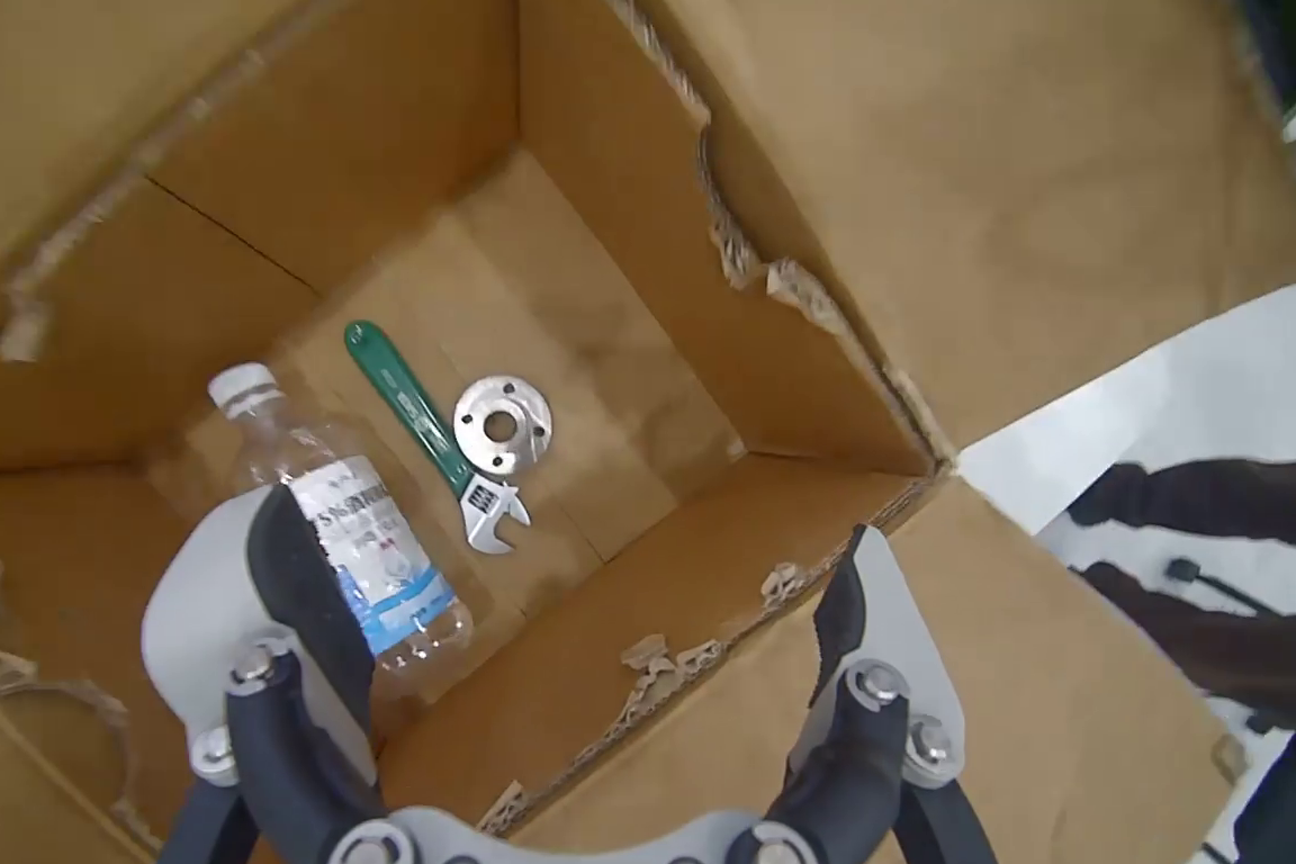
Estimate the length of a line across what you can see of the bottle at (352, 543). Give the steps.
Actual size ≈ 20.9 cm
Edge pixels: (230, 367), (442, 672)
Size in pixels = √((442 − 230)² + (672 − 367)²) = 371 px
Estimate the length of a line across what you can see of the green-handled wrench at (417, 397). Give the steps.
Actual size ≈ 13.5 cm
Edge pixels: (370, 322), (497, 523)
Size in pixels = √((497 − 370)² + (523 − 322)²) = 238 px
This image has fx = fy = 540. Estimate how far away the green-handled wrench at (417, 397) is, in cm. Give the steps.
Distance from the camera = focal length × actual size ÷ size in pixels = 540 × 13.5 ÷ 238 = 30.6 cm
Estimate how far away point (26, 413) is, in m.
0.198
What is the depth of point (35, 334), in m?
0.166
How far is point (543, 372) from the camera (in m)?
0.318
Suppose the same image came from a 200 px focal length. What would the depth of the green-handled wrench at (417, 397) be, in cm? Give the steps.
Distance from the camera = focal length × actual size ÷ size in pixels = 200 × 13.5 ÷ 238 = 11.3 cm
